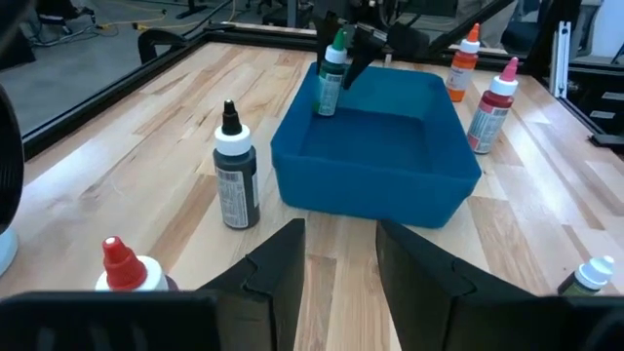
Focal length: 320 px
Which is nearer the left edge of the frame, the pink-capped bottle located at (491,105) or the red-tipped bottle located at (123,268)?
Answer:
the red-tipped bottle
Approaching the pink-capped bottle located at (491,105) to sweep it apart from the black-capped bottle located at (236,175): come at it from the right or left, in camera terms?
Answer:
left
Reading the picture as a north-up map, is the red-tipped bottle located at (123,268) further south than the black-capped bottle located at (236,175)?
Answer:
yes
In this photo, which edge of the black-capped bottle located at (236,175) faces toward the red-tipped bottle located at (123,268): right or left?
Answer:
left
